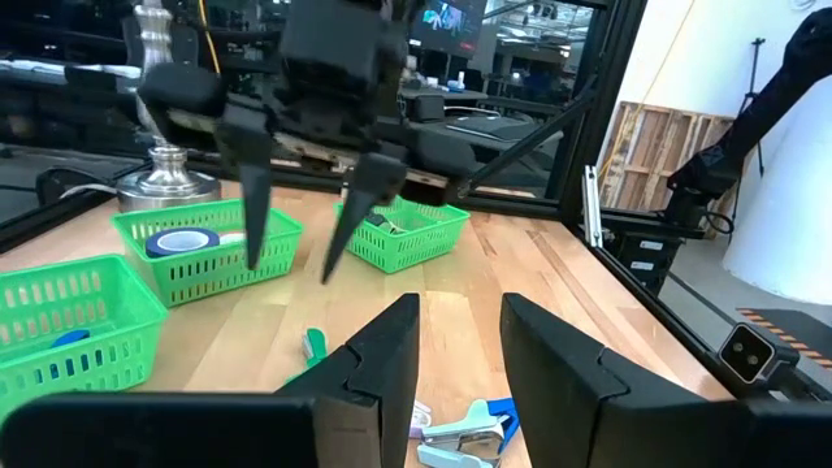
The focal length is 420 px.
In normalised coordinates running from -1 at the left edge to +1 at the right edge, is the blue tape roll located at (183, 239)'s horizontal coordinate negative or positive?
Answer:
negative
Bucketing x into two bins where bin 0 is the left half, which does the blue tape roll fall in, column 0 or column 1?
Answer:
column 0
